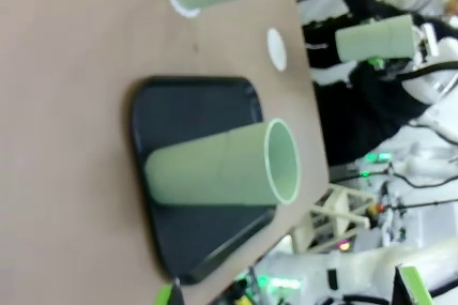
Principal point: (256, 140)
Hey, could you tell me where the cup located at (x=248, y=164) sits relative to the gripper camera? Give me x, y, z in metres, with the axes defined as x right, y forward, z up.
[-0.009, 0.363, -0.021]
